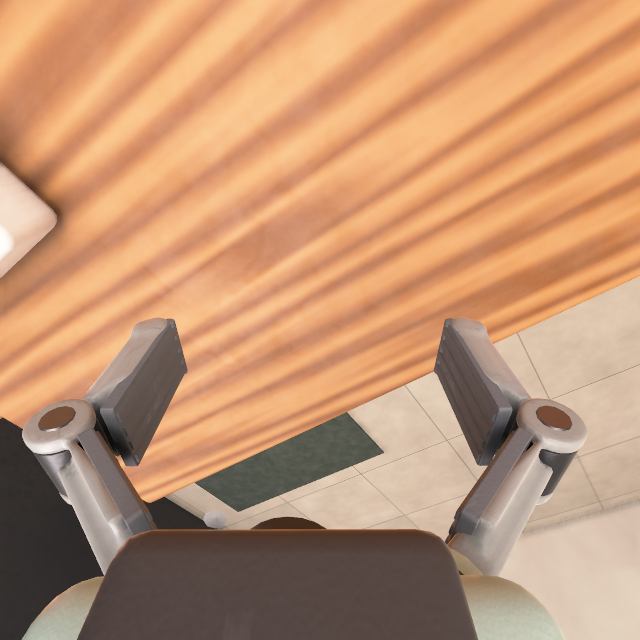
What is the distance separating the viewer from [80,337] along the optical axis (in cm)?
42.0

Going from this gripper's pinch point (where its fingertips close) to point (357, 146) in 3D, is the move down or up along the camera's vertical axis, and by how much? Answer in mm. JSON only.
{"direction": "up", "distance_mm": 157}

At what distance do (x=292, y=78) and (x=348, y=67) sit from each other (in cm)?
4.4

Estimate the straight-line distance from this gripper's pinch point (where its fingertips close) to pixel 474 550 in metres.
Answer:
0.082

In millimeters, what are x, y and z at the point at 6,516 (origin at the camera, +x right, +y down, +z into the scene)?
(-1273, 798, 1461)

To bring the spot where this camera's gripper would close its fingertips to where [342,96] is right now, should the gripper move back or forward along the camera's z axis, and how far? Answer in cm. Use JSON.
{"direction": "forward", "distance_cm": 15.1}

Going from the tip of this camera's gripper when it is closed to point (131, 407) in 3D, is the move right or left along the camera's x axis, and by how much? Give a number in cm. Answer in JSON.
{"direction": "left", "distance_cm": 4.9}

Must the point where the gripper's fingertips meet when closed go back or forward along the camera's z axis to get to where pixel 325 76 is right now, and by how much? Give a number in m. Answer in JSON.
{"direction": "forward", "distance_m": 0.144}

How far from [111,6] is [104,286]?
240 mm

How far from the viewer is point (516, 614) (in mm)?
45

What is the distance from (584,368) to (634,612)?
133.4cm

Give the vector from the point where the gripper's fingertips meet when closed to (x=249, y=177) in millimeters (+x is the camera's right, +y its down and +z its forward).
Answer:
(-59, -136, 185)

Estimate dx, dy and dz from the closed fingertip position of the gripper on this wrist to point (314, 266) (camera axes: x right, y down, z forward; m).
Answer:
(-0.002, -0.064, 0.232)

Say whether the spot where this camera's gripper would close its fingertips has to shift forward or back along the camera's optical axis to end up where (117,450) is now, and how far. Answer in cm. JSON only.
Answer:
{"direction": "back", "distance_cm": 2.9}

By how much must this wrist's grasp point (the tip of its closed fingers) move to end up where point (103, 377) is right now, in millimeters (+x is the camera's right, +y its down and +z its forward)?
(-58, 7, -33)

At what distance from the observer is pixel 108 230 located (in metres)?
0.349

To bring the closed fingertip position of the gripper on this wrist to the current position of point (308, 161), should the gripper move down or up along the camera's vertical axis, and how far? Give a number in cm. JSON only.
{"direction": "up", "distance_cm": 14.7}

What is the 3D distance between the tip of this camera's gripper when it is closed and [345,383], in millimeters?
330

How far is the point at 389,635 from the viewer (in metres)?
0.027

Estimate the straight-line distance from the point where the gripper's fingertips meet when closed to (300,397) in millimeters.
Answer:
348
